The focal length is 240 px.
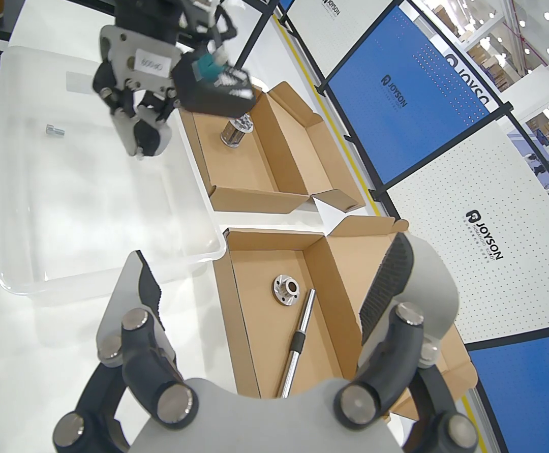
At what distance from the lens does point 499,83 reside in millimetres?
3111

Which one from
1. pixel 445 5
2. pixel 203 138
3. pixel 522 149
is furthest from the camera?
pixel 445 5

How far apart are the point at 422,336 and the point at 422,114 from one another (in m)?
2.466

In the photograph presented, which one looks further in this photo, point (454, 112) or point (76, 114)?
point (454, 112)

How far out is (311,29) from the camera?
2527 millimetres

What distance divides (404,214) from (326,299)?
6.590 ft

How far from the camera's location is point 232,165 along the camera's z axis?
0.502m

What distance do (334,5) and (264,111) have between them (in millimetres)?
2607

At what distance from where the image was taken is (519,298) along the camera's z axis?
1480mm

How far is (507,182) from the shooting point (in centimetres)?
158.4

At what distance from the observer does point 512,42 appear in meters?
2.990

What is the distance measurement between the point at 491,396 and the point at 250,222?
2.175m

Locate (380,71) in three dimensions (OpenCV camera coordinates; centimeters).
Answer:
(97.8, -143.5, 218.8)

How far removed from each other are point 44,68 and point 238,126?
1.007 feet

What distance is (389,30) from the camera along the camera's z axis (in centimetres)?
207.1

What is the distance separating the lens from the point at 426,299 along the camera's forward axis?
77mm

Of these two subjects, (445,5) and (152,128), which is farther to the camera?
(445,5)

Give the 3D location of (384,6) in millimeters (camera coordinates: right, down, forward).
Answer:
(936, -1887, 1949)

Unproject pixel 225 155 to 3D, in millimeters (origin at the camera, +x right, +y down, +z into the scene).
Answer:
(-103, -142, 503)

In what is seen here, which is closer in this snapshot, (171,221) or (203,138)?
(171,221)

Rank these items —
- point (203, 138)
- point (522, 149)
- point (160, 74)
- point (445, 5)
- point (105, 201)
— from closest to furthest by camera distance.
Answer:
point (160, 74)
point (105, 201)
point (203, 138)
point (522, 149)
point (445, 5)

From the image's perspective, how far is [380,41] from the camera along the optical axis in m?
2.143

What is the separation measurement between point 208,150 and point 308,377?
429 millimetres
